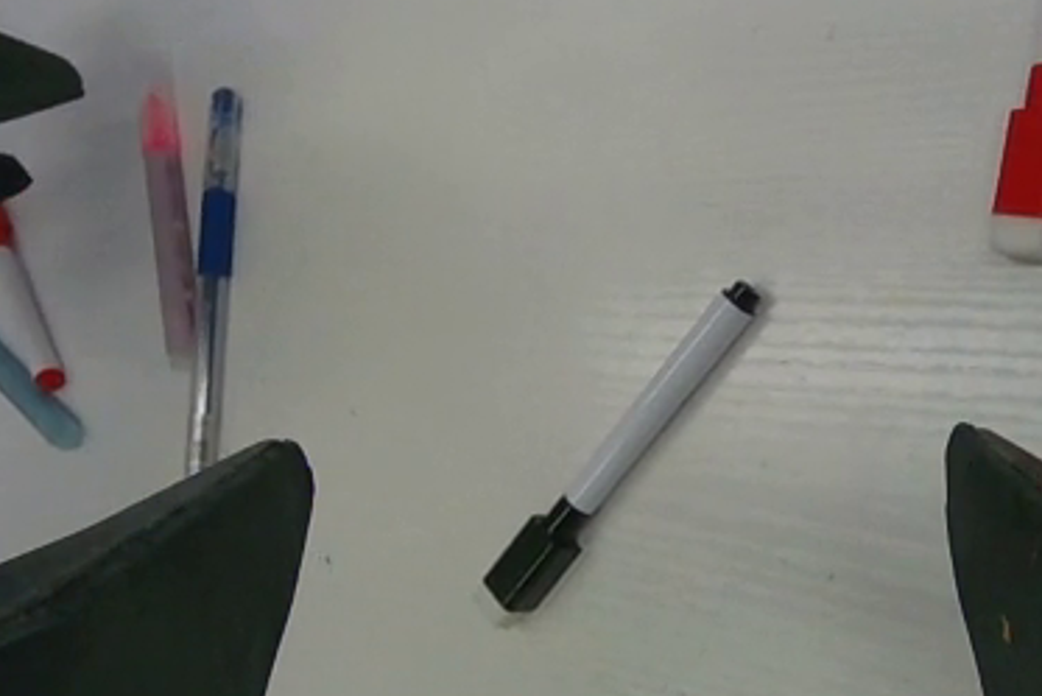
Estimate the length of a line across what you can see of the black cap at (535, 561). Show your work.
Actual size: about 3.1 cm
Edges: (501, 604), (576, 510)
Apparent size = sqrt((576 - 501)^2 + (604 - 510)^2) = 120 px
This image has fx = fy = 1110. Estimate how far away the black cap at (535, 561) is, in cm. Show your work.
Depth = focal length * actual size / apparent size = 1110 * 3.1 / 120 = 28.7 cm
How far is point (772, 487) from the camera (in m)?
0.262
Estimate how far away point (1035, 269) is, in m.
0.238
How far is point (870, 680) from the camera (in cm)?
24.4
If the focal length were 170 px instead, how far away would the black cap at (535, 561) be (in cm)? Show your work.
Depth = focal length * actual size / apparent size = 170 * 3.1 / 120 = 4.4 cm
